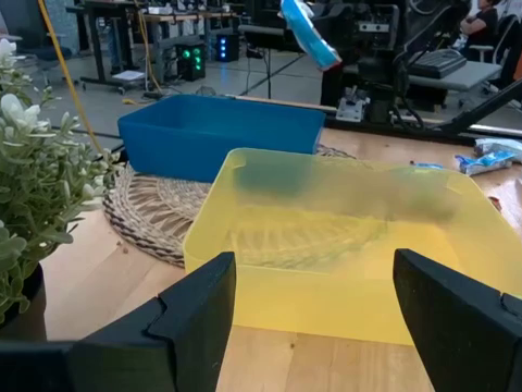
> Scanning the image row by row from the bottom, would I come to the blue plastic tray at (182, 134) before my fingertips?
No
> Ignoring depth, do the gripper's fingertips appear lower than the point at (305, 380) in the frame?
No
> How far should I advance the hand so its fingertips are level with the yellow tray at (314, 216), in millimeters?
About 284 mm
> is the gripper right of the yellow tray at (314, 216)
No
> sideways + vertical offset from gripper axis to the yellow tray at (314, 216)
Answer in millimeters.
Right: 29 mm / down: 104 mm
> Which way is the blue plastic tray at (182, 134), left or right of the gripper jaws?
Left
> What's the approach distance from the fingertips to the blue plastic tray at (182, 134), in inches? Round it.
About 13 in
